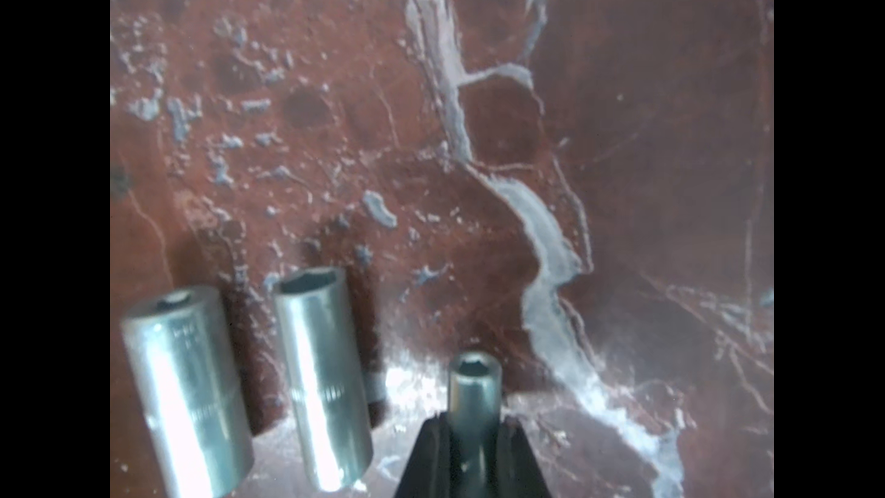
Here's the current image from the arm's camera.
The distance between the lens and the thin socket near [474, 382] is 0.09 m.
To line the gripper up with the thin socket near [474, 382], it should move 0.00 m right and 0.02 m up.
